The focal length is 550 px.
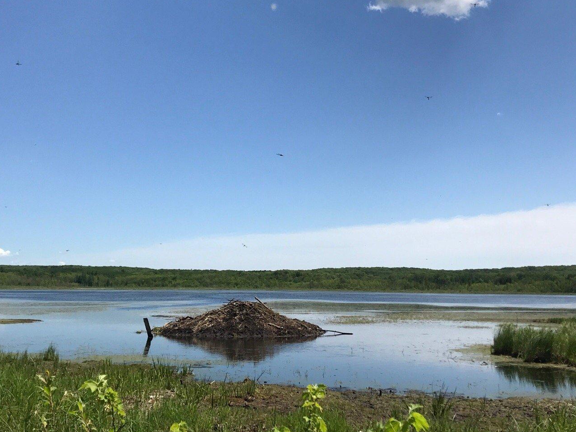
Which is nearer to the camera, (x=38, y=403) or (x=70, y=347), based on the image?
(x=38, y=403)

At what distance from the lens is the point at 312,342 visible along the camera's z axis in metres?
29.2

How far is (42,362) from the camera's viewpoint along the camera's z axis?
16.8m

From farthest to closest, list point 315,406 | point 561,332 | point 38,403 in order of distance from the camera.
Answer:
point 561,332
point 38,403
point 315,406

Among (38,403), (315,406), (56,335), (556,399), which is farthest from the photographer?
(56,335)

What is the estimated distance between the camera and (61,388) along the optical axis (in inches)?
430

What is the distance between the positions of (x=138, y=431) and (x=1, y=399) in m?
3.35

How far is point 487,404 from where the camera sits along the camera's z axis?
45.6 feet

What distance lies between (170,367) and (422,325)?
25.8 metres

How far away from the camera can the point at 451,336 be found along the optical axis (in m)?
31.5

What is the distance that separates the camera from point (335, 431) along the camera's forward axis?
9100 mm

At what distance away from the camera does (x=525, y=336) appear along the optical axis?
78.2 ft

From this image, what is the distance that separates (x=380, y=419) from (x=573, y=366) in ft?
41.6

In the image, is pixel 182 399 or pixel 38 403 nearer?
pixel 38 403

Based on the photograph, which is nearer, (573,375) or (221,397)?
(221,397)

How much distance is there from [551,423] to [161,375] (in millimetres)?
10257

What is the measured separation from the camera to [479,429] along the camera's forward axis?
10.2 meters

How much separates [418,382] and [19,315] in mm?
35784

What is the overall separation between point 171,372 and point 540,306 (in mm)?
64871

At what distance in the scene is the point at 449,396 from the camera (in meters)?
14.6

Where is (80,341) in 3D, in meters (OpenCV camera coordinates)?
(-10.15, 6.14, 27.11)

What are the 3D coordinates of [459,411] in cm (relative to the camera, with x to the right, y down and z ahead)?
(377, 431, 1264)

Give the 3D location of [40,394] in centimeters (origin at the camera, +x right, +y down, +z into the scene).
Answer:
(-441, 318, 992)
